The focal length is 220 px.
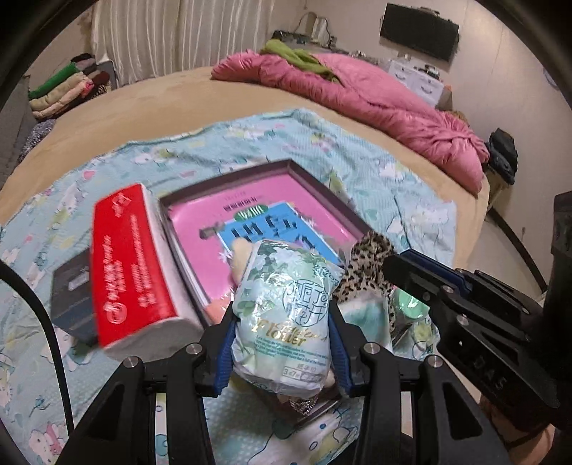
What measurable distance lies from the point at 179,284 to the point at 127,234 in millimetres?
67

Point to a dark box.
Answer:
(68, 297)

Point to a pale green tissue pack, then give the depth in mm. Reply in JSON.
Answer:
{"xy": [286, 315], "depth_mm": 96}

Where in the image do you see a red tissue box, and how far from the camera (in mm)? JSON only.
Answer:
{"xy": [129, 265], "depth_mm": 141}

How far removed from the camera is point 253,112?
0.55m

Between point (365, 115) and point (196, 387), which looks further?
point (365, 115)

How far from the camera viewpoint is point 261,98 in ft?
2.13

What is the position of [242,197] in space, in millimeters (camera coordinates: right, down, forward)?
(-60, -76, 312)

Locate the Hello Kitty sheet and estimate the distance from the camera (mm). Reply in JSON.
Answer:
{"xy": [393, 172], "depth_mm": 429}

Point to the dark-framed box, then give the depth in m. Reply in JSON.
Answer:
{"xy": [307, 179], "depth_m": 0.338}

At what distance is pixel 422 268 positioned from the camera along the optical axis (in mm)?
114

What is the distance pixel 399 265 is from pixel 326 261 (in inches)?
1.87

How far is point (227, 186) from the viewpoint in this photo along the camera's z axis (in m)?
0.32

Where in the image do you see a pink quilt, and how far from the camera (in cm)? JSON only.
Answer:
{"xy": [375, 104], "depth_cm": 57.8}

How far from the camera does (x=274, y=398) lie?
0.15 metres

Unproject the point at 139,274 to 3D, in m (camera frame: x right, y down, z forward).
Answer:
(-0.108, 0.018, 0.138)

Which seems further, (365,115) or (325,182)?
(365,115)

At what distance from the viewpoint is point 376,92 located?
24.65 inches

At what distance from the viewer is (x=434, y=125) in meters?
0.57

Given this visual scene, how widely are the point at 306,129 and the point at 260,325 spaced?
1.763 feet

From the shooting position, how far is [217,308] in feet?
0.62

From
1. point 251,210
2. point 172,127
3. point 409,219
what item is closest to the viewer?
point 251,210

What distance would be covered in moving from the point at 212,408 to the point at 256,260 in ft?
0.52
